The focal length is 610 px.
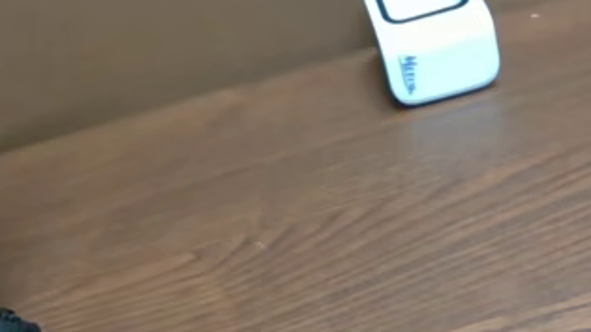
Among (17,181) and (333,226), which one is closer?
(333,226)

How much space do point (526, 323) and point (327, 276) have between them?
115 millimetres

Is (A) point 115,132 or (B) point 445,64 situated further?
(A) point 115,132

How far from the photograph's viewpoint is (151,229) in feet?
1.484

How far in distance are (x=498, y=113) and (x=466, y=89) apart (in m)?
0.040

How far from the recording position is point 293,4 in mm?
603

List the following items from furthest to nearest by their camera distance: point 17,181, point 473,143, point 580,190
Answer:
point 17,181 > point 473,143 > point 580,190

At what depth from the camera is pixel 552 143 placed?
1.320 ft

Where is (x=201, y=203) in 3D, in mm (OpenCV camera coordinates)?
(-69, 27, 462)

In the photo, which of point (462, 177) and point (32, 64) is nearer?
point (462, 177)

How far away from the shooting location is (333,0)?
0.603m

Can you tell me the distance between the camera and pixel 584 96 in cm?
43.6

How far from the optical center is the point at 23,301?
0.424 meters

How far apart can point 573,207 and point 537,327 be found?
9.1 cm

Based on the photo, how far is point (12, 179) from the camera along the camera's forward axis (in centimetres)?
58.8

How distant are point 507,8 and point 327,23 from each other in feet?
0.607

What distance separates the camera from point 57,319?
1.301ft

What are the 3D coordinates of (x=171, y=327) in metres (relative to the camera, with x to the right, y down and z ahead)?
(-0.071, 0.093, 0.362)

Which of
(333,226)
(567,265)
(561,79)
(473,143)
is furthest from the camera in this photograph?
(561,79)

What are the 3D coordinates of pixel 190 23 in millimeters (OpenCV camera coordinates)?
(-105, -144, 612)

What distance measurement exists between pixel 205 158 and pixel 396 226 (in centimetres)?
20.2

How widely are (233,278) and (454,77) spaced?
0.235 metres

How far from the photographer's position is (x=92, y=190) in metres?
0.527
